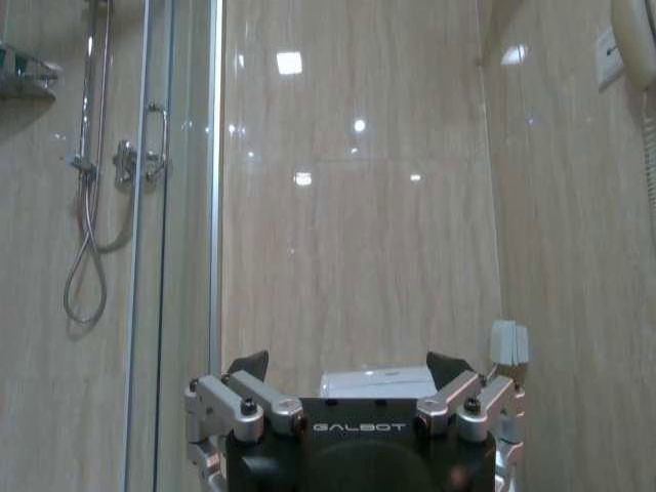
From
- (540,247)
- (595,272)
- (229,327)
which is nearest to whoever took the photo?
(595,272)

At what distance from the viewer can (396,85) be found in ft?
4.60

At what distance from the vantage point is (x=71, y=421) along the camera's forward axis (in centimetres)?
115.1

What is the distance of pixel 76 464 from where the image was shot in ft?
3.71

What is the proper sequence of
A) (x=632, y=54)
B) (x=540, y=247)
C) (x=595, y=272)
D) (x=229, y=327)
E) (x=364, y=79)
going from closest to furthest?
(x=632, y=54) < (x=595, y=272) < (x=540, y=247) < (x=229, y=327) < (x=364, y=79)

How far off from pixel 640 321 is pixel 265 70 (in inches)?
52.58

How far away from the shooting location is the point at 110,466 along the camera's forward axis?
1.13m

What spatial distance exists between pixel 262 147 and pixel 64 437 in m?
1.05

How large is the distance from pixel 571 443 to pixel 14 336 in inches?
72.59

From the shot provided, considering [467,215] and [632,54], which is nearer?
[632,54]

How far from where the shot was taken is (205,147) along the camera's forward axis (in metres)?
1.31

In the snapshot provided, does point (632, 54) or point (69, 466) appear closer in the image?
point (632, 54)

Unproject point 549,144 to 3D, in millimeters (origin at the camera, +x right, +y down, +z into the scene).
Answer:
(667, -235, 1008)

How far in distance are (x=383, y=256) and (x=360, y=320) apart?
0.21 metres

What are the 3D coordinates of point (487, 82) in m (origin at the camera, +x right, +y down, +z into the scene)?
(0.653, -0.516, 1.386)

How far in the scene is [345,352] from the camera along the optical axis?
1.24 metres

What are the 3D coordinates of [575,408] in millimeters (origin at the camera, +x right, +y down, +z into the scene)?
(684, 339, 920)

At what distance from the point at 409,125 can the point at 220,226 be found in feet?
2.68

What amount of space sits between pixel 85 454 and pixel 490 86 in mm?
1833

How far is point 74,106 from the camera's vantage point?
1.32 metres

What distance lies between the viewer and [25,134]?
1.29 m

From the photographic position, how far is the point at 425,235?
51.91 inches

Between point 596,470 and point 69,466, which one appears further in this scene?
point 69,466
